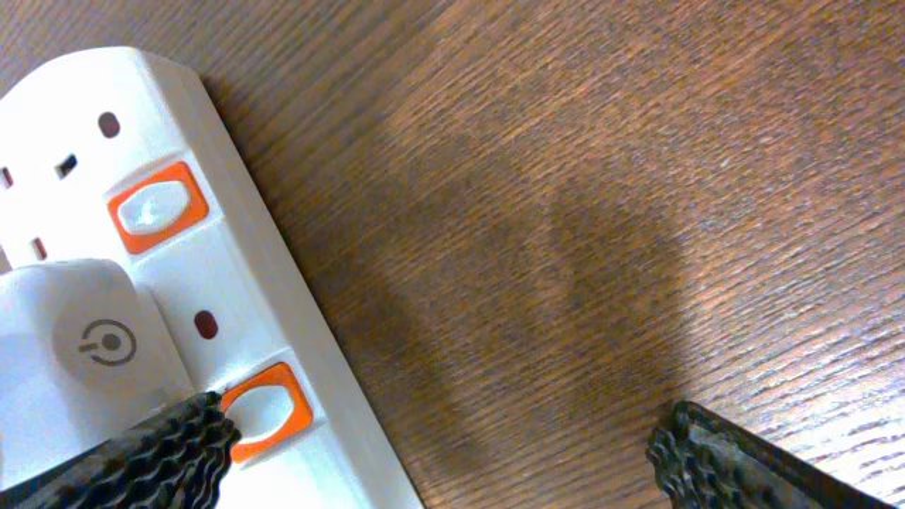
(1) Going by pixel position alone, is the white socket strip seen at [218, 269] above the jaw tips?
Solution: yes
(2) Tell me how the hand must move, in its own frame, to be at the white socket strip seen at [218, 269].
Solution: left: 0.053 meters, up: 0.024 meters and forward: 0.022 meters
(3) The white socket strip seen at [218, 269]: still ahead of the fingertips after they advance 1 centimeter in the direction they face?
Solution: yes
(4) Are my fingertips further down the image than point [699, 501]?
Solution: no
